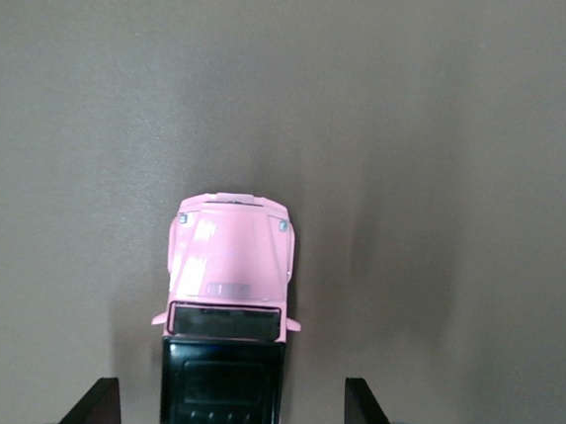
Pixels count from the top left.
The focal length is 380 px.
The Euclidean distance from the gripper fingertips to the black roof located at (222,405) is 27 millimeters.
